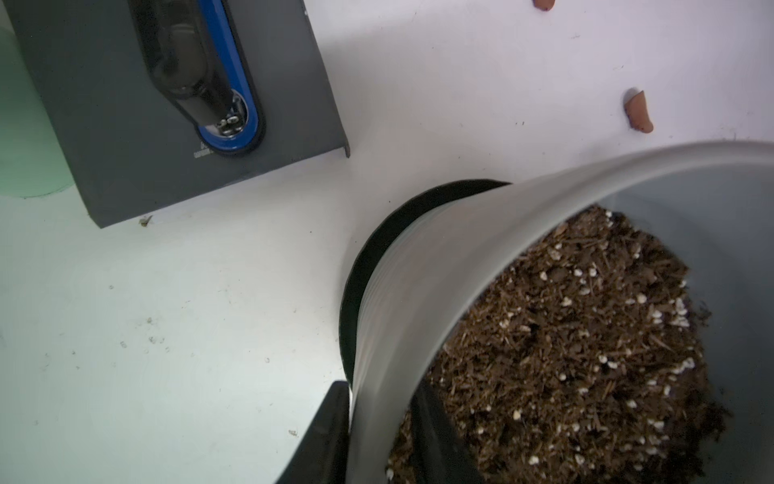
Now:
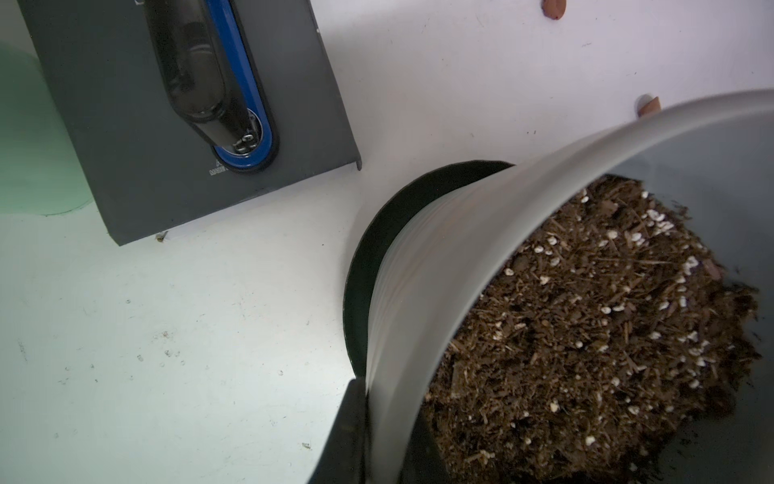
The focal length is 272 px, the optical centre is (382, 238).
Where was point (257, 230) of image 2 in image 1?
[244, 217]
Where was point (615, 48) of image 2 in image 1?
[602, 42]
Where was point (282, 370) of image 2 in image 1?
[269, 357]
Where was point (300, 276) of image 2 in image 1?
[287, 263]
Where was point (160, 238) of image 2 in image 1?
[144, 223]
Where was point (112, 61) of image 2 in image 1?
[92, 37]
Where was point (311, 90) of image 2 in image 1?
[298, 74]
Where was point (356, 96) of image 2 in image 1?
[345, 83]
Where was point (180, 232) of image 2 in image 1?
[165, 216]
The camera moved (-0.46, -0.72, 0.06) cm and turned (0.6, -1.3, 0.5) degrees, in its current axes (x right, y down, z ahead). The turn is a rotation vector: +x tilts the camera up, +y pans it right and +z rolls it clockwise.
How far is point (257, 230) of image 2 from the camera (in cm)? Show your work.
Same point in image 1: (244, 217)
Lens distortion: small
Corrected for the turn = (244, 217) rotated by (-0.6, 1.3, -0.5) degrees = (252, 221)
Disparity in y = 221 - 230 = -9 px, too small to triangulate
Depth by eye ≈ 22.2 cm
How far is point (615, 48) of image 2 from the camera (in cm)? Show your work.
Same point in image 1: (602, 42)
Lens distortion: small, but non-square pixels can throw off triangulation
Depth by eye ≈ 23.7 cm
